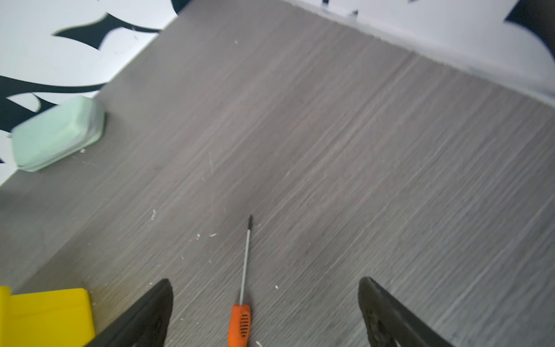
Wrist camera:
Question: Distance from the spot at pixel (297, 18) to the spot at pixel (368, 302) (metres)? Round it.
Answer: About 0.34 m.

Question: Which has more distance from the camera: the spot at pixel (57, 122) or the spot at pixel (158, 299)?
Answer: The spot at pixel (57, 122).

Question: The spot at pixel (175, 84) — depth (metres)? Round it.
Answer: About 0.32 m.

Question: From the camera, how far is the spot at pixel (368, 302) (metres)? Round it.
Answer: About 0.09 m.

